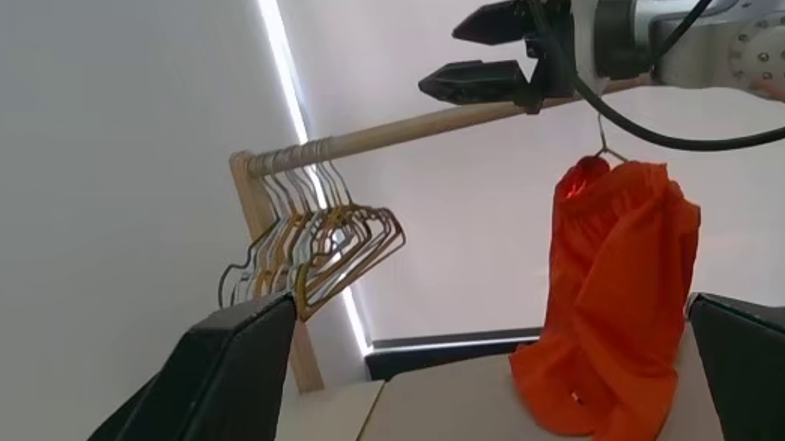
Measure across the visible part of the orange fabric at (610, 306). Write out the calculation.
Real size ~ 29.9 cm
Edges: (577, 435), (647, 165)
Apparent size = sqrt((647 - 577)**2 + (435 - 165)**2) = 279 px
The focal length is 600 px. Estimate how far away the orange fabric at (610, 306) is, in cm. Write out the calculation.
Depth = focal length * real size / apparent size = 600 * 29.9 / 279 = 64.3 cm
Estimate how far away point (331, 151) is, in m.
0.793
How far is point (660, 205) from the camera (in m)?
0.618
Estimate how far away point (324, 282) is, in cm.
76.9
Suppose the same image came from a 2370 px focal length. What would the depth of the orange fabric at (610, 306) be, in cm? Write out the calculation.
Depth = focal length * real size / apparent size = 2370 * 29.9 / 279 = 254.0 cm
